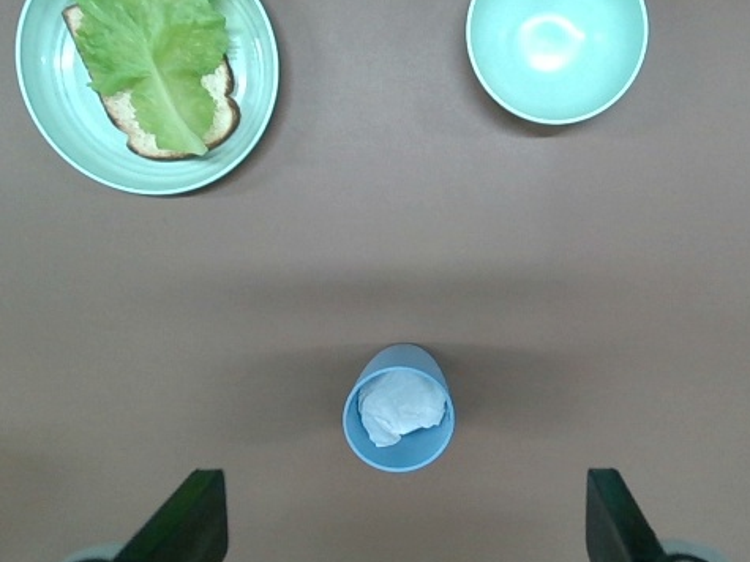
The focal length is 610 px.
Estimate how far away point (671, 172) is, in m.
0.520
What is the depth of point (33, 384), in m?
0.526
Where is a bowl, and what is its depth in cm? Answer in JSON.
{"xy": [556, 19], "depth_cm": 48.9}
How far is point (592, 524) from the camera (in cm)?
14.4
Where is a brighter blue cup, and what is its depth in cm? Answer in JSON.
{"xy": [422, 445], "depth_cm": 46.8}
